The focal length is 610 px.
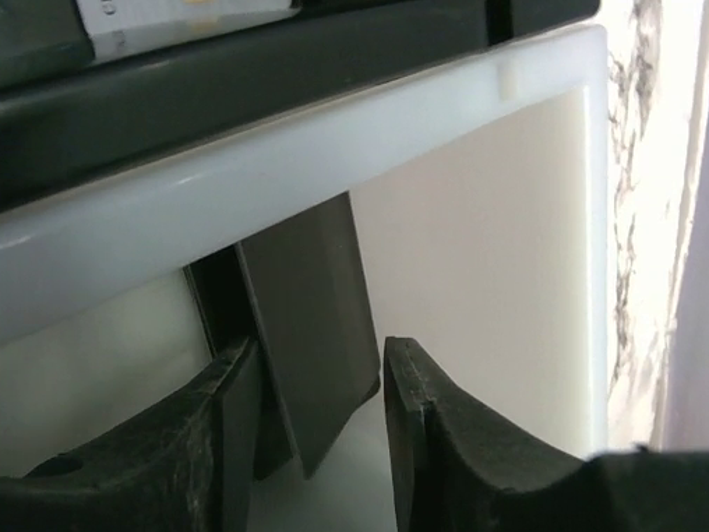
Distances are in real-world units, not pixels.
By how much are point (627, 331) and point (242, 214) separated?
345mm

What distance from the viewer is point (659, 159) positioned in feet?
1.148

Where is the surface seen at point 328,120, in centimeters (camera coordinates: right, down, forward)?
(-0.3, -1.8, 7.7)

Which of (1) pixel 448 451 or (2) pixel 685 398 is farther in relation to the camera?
(2) pixel 685 398

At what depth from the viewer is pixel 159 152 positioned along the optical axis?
65mm

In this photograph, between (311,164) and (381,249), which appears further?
(381,249)

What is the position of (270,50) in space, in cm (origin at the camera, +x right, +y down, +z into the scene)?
(-1.0, -2.5, 7.1)

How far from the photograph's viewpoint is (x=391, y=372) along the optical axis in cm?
12.3

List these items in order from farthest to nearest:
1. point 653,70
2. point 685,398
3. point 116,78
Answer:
point 685,398
point 653,70
point 116,78

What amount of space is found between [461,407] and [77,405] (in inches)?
3.53

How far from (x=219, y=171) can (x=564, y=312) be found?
0.323 feet

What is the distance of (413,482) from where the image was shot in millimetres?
98

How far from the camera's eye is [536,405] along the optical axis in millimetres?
154

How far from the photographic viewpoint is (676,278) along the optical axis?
410 millimetres

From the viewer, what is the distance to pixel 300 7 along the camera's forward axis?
0.509ft

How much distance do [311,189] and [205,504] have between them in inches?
1.93

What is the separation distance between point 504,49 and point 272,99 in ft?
0.153

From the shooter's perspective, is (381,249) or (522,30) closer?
(522,30)

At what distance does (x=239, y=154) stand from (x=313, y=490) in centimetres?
14.3

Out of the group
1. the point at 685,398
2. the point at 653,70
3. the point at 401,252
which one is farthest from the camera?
the point at 685,398

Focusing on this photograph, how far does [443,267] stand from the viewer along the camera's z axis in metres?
0.158

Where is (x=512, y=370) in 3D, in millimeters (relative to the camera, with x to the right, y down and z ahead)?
(41, 27, 155)

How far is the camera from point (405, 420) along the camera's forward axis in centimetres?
10.4
